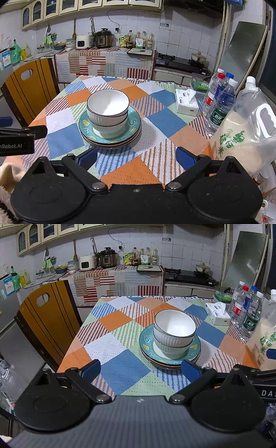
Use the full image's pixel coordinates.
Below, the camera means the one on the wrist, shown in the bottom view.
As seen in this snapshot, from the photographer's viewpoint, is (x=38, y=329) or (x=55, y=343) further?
(x=55, y=343)

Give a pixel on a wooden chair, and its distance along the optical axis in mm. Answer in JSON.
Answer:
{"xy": [46, 322], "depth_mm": 531}

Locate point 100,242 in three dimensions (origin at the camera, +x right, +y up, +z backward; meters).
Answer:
(-0.556, 1.255, -1.461)

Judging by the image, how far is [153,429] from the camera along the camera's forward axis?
4.0cm

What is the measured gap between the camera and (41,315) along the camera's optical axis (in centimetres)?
49.6

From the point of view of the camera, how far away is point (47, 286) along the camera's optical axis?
52.9 cm

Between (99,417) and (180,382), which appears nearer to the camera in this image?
(99,417)

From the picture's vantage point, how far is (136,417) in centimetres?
4.7

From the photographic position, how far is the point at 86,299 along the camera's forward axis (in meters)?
1.565

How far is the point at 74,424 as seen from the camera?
3.9 cm

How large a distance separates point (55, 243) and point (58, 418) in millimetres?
2369

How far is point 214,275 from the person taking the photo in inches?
60.53

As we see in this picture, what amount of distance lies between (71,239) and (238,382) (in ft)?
7.315

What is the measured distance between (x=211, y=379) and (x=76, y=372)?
100 mm

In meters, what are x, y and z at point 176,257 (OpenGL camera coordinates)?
(0.524, 1.043, -1.591)

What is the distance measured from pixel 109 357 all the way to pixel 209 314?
1.686 feet

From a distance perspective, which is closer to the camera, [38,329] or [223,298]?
[38,329]

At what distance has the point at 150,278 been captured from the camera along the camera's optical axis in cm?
138.7
